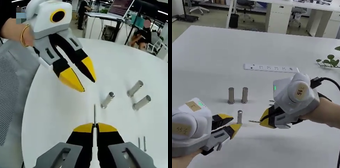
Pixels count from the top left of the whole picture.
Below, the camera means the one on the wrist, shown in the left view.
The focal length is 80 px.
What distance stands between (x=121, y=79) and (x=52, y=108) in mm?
241

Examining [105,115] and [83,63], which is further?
[105,115]

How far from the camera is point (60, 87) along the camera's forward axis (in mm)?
231

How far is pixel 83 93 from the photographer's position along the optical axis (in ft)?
0.74

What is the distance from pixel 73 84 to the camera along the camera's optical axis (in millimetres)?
125

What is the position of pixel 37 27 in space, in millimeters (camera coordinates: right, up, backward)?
(-74, 88, -89)

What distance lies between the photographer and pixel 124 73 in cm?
29.3

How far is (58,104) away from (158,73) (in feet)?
1.83

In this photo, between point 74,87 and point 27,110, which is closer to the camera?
point 74,87

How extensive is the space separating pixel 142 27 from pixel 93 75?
179.4 centimetres

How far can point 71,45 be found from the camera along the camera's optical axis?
0.458 ft

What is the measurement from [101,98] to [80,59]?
0.13m

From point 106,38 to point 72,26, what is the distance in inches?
81.23

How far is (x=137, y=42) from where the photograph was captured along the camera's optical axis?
5.322ft

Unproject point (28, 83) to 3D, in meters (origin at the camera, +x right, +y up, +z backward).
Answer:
(-0.204, 0.003, -0.245)

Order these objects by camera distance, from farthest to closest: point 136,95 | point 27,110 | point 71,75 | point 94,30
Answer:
1. point 94,30
2. point 136,95
3. point 27,110
4. point 71,75

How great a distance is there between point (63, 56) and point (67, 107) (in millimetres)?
222

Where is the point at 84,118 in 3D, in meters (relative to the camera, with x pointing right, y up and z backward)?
(0.000, -0.083, -0.183)

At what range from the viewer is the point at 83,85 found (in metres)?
0.24

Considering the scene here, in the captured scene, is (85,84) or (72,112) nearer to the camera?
(72,112)

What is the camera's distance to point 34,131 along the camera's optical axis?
0.15 meters

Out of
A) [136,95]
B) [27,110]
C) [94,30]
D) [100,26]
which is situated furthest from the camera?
[94,30]

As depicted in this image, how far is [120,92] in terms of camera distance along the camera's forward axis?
237mm
